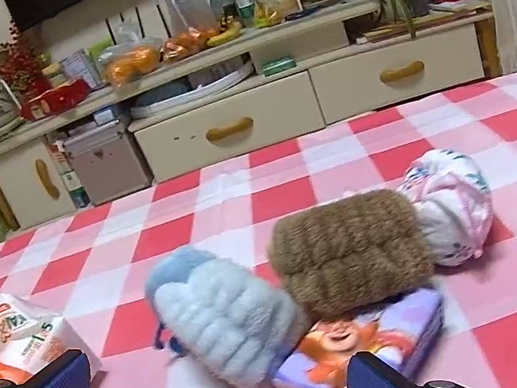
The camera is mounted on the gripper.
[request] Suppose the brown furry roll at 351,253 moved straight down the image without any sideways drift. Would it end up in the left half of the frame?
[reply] no
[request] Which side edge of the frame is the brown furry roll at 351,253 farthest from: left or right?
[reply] left
